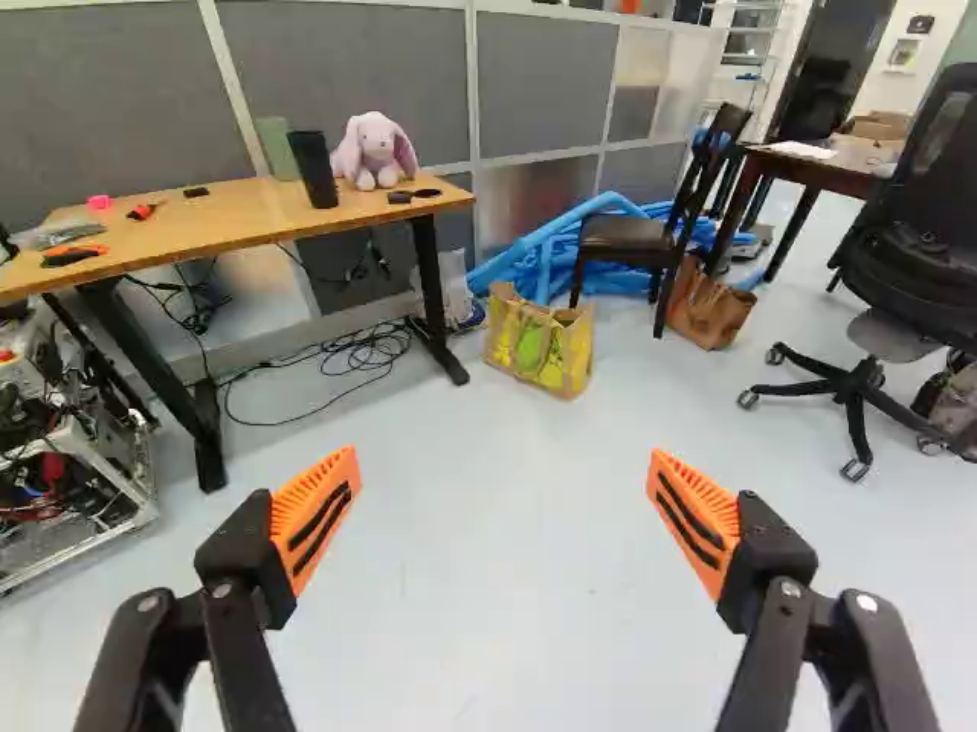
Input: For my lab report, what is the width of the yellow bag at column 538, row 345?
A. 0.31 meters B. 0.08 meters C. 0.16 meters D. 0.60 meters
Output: A
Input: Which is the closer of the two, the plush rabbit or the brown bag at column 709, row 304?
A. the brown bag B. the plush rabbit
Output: B
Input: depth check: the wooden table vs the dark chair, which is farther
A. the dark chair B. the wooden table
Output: A
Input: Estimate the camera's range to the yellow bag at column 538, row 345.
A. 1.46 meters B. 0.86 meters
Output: A
